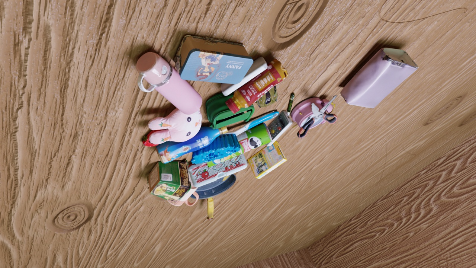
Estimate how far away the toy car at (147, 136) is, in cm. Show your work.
Endpoints: (143, 144), (163, 130)
True size ≈ 7.0 cm
Apparent size = sqrt((163 - 143)^2 + (144 - 130)^2) = 24 px
Focal length ≈ 340 px
Depth = focal length * true size / apparent size = 340 * 7.0 / 24 = 99.2 cm
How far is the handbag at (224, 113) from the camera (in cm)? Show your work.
Endpoints: (205, 110), (254, 110)
True size ≈ 14.0 cm
Apparent size = 254 - 205 = 49 px
Depth = focal length * true size / apparent size = 340 * 14.0 / 49 = 97.1 cm
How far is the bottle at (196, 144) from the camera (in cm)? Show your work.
Endpoints: (158, 154), (226, 127)
True size ≈ 22.2 cm
Apparent size = sqrt((226 - 158)^2 + (154 - 127)^2) = 73 px
Depth = focal length * true size / apparent size = 340 * 22.2 / 73 = 103.4 cm
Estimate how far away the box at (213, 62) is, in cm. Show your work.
Endpoints: (175, 55), (252, 64)
True size ≈ 18.1 cm
Apparent size = sqrt((252 - 175)^2 + (64 - 55)^2) = 78 px
Depth = focal length * true size / apparent size = 340 * 18.1 / 78 = 78.9 cm
